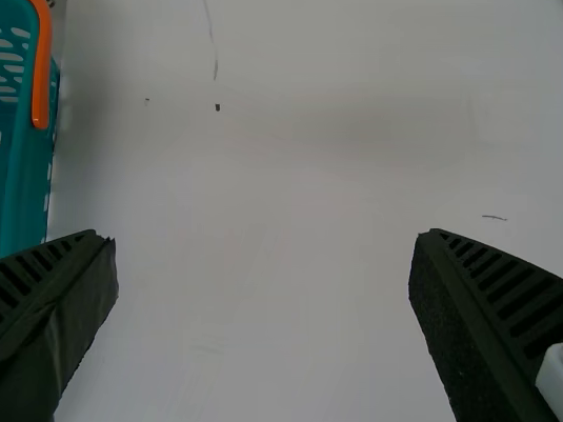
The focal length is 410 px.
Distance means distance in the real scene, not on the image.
### need distance the spot at (335, 121) to the spot at (389, 279)
No need to be exact. Answer in a sentence.
The straight-line distance between the spot at (335, 121) and the spot at (389, 279) is 141 millimetres.

### Compare the depth of the spot at (9, 296) and the spot at (389, 279); which is closer to the camera? Answer in a sentence.
Of the spot at (389, 279) and the spot at (9, 296), the one nearer the lens is the spot at (9, 296).

### What's the depth of the spot at (502, 140) in this frame? No need to be exact. Answer in a sentence.
From where the picture was taken, the spot at (502, 140) is about 367 millimetres away.

### What is the true 3D distance from the spot at (77, 203) to the spot at (9, 296)? No need to be exact. Answer in a sentence.
A straight line from the spot at (77, 203) to the spot at (9, 296) would be 259 millimetres long.

